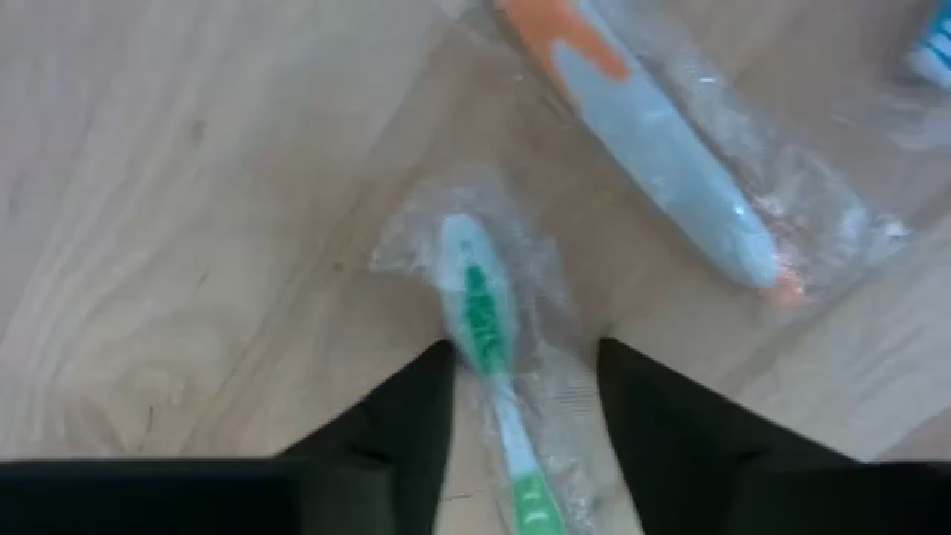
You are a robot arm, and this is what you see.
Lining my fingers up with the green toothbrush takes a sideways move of 0.4 inches left.
